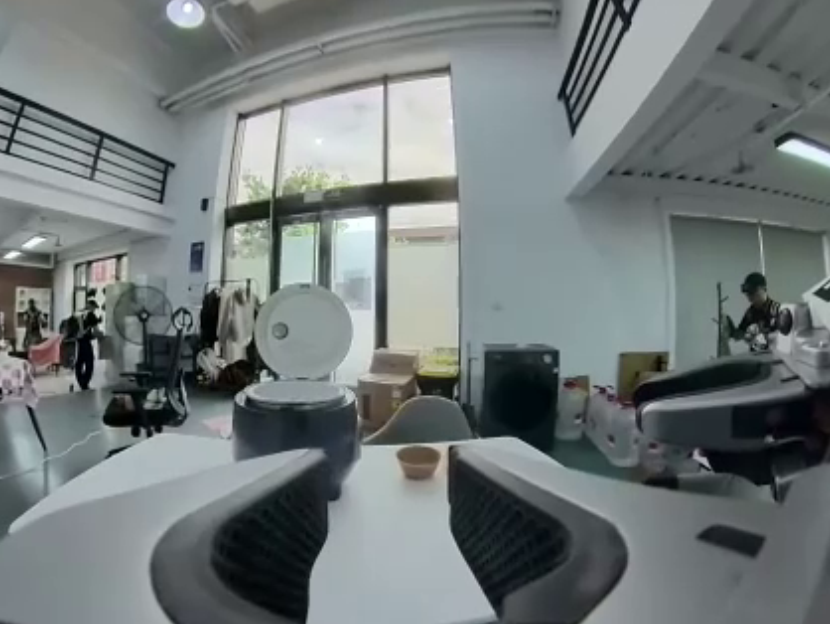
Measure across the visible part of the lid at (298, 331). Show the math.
True span ≈ 29.4 cm
Opposite edges: (255, 331), (352, 331)
Apparent span = 352 − 255 = 97 px
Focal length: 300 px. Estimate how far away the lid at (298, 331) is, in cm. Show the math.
Distance from the camera = focal length × true span / apparent span = 300 × 29.4 / 97 = 90.9 cm
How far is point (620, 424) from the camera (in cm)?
216.2
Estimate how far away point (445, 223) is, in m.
3.847
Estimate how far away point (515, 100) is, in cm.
338.0
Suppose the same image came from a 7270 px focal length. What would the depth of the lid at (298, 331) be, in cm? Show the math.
Distance from the camera = focal length × true span / apparent span = 7270 × 29.4 / 97 = 2203.5 cm
